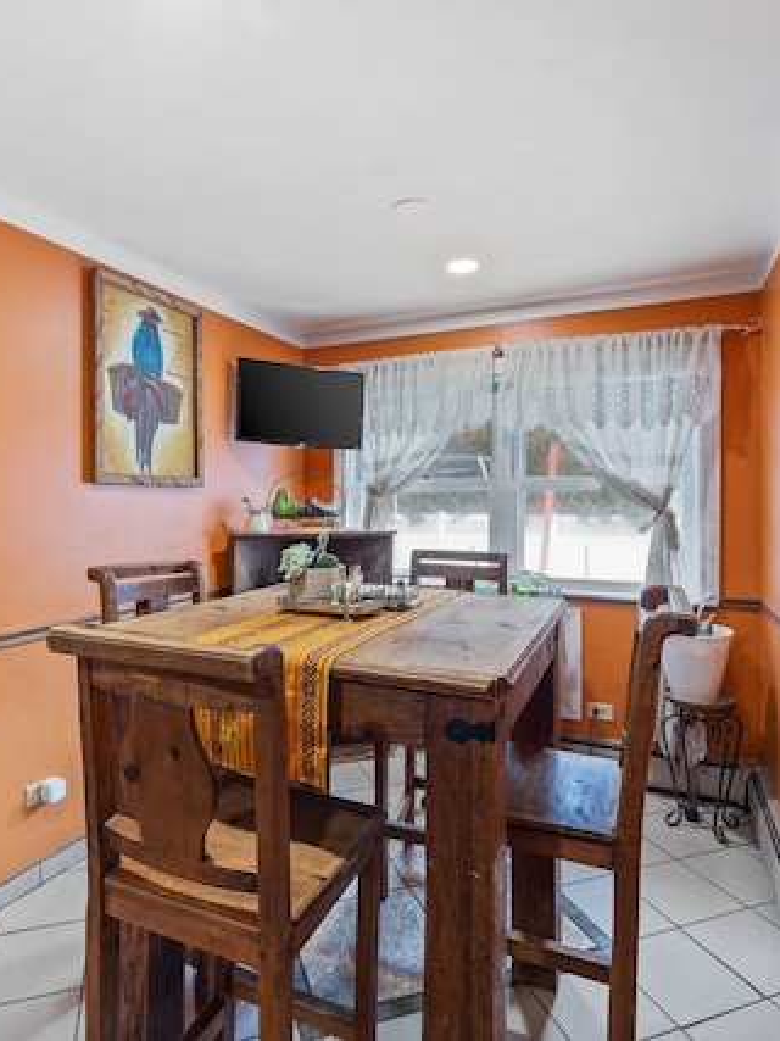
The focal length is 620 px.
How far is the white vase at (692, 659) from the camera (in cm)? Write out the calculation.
Edges: (711, 625), (711, 704)
Real size ≈ 33.2 cm
Size in the image = 704 - 625 = 79 px
Distance = focal length · real size / size in the image = 620 · 33.2 / 79 = 260.6 cm
